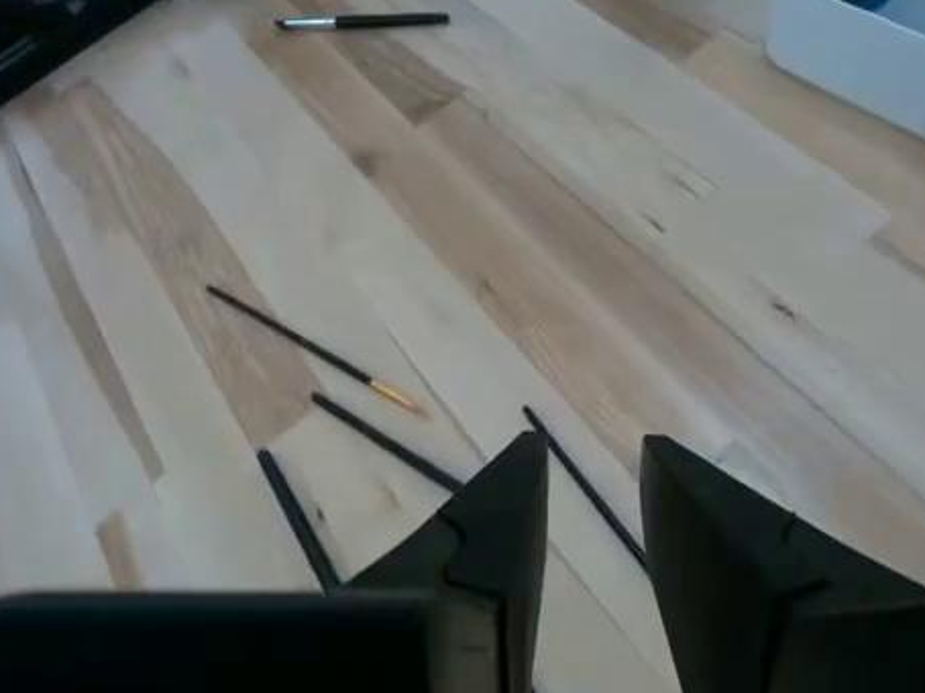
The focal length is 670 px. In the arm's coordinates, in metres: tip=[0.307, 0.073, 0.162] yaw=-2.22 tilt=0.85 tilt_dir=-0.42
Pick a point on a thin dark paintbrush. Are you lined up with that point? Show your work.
Thin dark paintbrush: at (565, 459)
Going straight down, the gripper lands at: (667, 588)
Gap right in the picture ≈ -0.040 m
Gap up in the picture ≈ 0.055 m
Picture right, in the arm's axes = (cos(yaw), sin(yaw)) = (cos(-2.22), sin(-2.22)) = (-0.605, -0.797)
Picture up, in the arm's axes = (-sin(yaw), cos(yaw)) = (0.797, -0.605)
Move = gap right · picture right + gap up · picture up = -0.040 · (-0.605, -0.797) + 0.055 · (0.797, -0.605) = (0.068, -0.001) m
New position = tip + move = (0.307, 0.073) + (0.068, -0.001) = (0.375, 0.072) m
Length of the move = √(0.068² + (-0.001)²) = 0.068 m
Lined up (within 0.02 m)? 0.068 ≥ 0.02, so no
